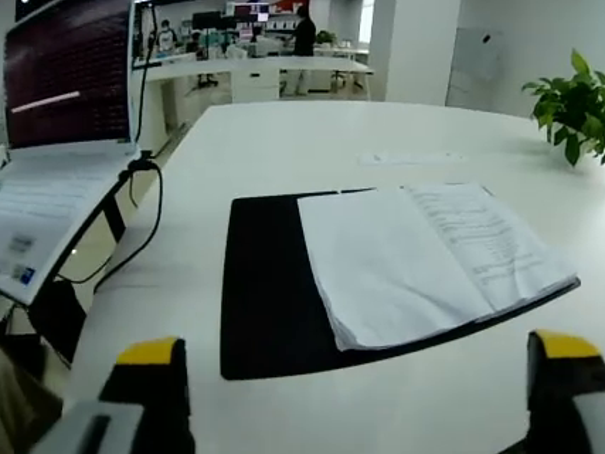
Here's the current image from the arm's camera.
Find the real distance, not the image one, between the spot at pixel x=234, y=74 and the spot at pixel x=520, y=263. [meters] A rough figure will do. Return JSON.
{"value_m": 2.38}

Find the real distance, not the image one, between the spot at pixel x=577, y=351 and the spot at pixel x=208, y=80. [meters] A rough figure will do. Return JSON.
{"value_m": 6.09}

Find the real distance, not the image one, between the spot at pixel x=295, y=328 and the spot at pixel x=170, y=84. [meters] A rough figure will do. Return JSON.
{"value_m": 3.23}

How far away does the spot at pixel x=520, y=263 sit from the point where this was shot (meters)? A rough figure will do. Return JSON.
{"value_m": 0.33}

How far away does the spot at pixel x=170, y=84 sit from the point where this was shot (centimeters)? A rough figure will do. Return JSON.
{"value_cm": 271}

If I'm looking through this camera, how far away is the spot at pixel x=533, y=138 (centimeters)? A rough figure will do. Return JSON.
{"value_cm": 88}

